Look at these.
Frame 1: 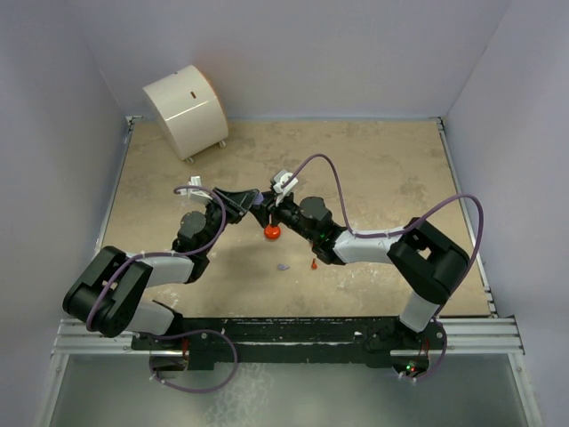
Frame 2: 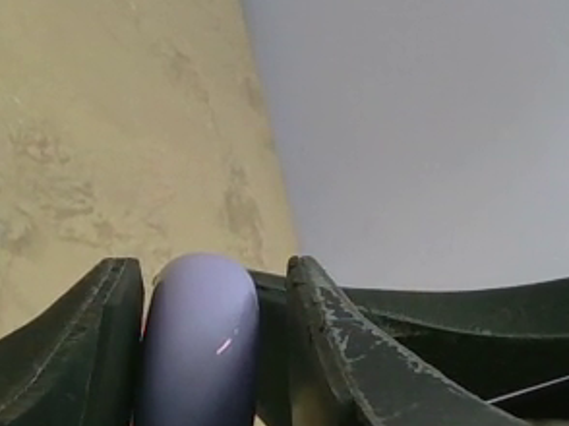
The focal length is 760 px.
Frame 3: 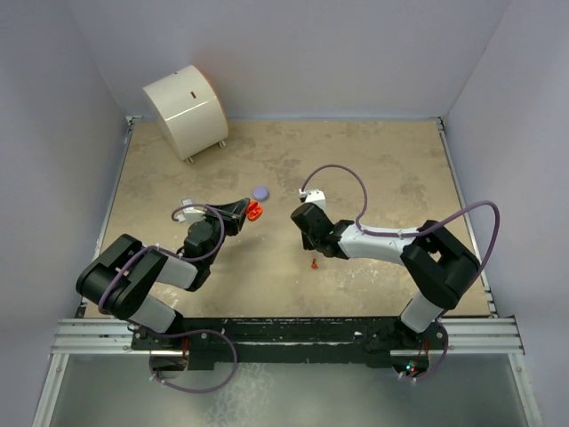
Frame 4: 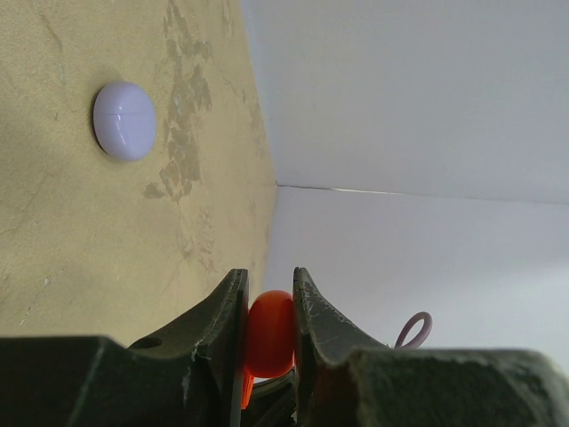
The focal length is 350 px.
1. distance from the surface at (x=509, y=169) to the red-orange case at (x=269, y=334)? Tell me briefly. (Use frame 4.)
About 865 millimetres.
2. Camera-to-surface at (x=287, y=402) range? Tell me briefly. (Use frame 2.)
Approximately 191 millimetres.
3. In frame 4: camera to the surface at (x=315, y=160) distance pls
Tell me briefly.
It's roughly 846 millimetres from the lens.
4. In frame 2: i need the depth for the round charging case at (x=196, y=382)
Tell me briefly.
Roughly 123 millimetres from the viewpoint.
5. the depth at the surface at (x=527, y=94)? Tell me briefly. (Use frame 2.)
I'd estimate 790 millimetres.
